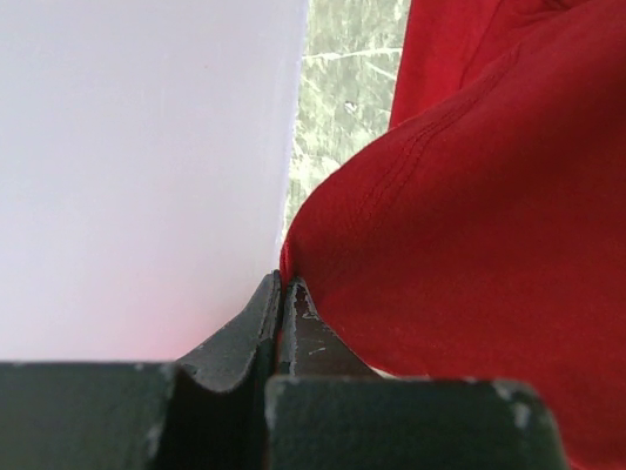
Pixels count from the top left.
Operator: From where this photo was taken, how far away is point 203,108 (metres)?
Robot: About 0.436m
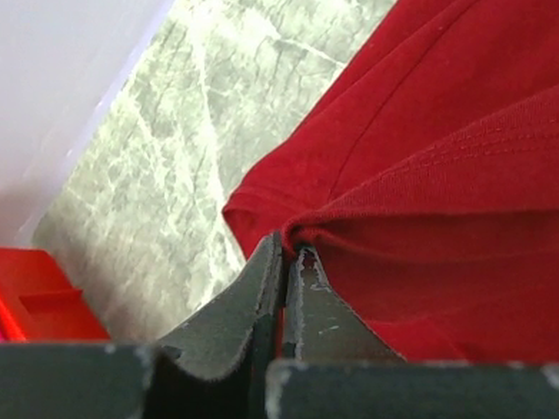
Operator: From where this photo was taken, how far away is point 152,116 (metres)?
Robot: About 0.388m
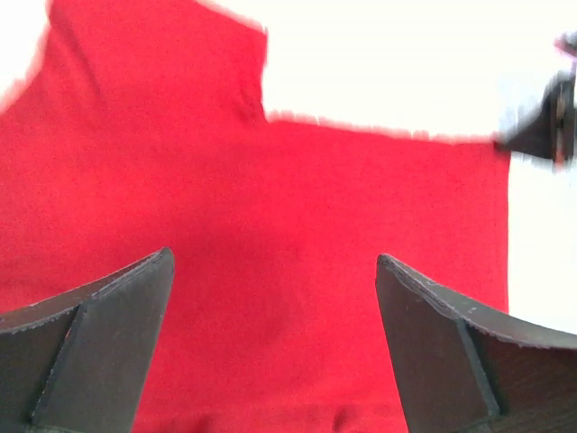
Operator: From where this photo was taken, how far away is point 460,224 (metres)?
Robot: About 0.470m
